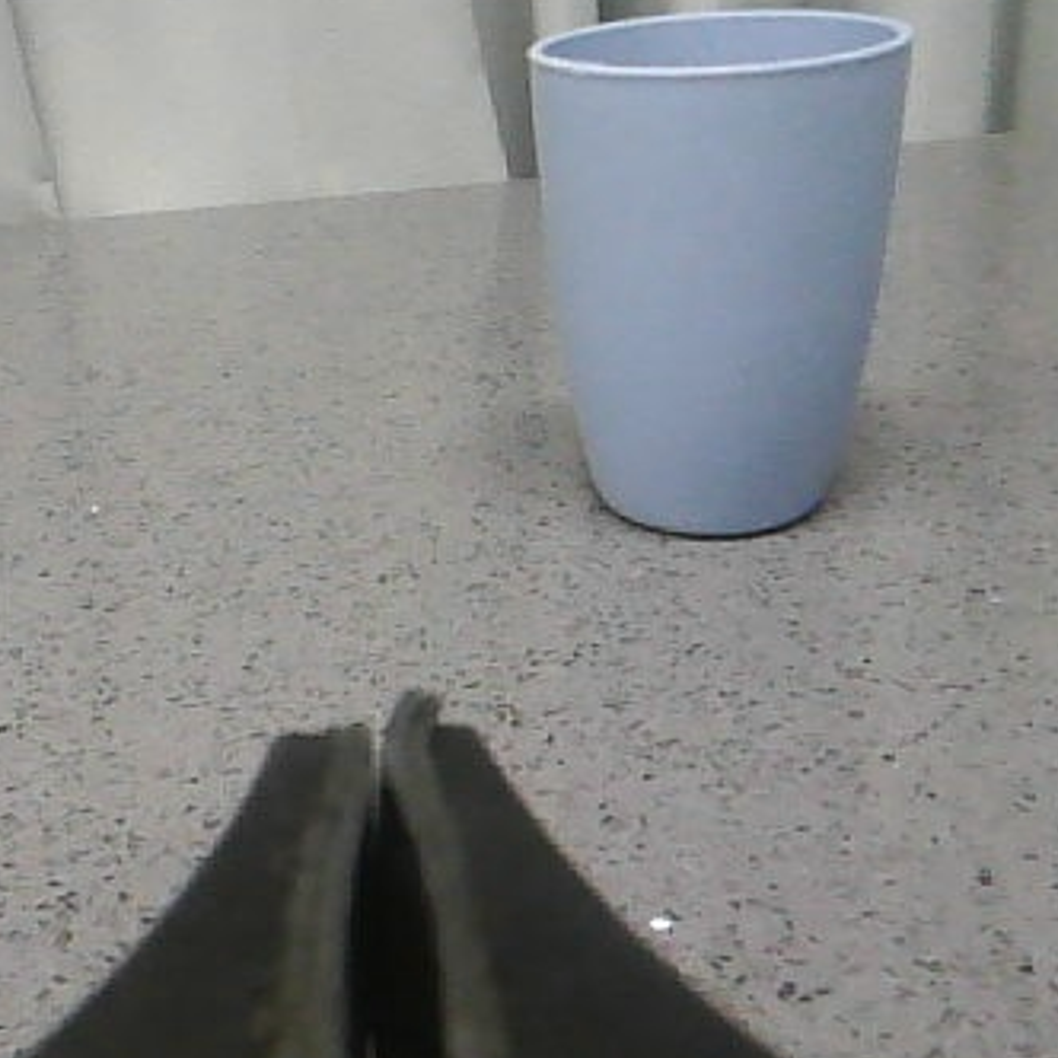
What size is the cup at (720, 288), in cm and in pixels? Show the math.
True span ≈ 12.1 cm
Opposite edges: (720, 14), (720, 533)
Span in pixels = 533 - 14 = 519 px
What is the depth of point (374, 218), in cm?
64.1
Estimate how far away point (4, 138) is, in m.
0.66
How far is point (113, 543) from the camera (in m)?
0.37
